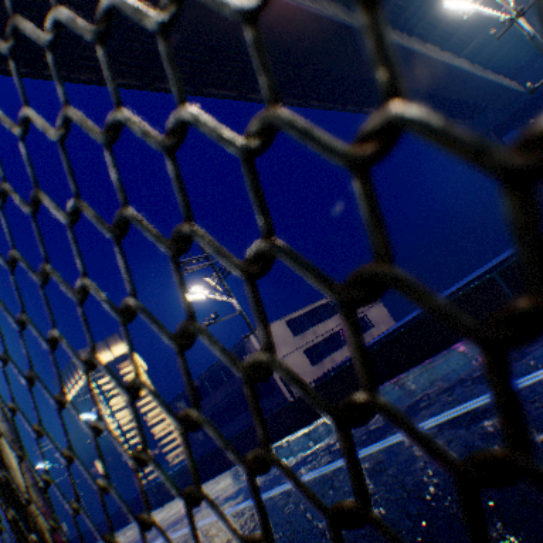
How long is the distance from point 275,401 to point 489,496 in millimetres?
33802

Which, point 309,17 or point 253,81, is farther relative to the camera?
point 253,81

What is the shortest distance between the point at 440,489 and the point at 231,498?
36.1 ft

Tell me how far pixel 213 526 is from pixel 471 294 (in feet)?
33.6

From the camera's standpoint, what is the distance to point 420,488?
17.8ft

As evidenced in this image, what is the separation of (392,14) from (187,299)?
25897 mm

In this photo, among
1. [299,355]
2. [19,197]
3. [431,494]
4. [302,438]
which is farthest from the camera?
[299,355]

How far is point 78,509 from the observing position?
1.17 ft

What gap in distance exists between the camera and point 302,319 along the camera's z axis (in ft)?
143

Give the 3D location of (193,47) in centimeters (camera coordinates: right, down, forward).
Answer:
(-285, -841, 1719)

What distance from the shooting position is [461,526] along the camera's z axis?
13.1 ft

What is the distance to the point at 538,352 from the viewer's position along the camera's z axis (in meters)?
7.68

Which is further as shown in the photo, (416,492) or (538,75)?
(538,75)

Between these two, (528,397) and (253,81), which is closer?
(528,397)

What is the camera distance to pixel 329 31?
17833 mm

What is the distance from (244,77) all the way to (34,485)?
70.5 feet

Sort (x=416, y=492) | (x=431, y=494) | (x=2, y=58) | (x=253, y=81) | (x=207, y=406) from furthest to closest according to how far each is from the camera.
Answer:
1. (x=207, y=406)
2. (x=253, y=81)
3. (x=2, y=58)
4. (x=416, y=492)
5. (x=431, y=494)

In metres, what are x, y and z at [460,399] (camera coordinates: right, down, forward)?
(3.48, 2.34, 8.10)

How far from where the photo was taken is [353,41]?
19.3 metres

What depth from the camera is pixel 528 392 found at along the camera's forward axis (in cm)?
614

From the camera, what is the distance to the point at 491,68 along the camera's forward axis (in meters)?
35.3

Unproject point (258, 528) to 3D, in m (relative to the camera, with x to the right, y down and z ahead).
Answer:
(-0.20, 4.88, 8.72)

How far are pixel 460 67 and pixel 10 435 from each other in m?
33.2
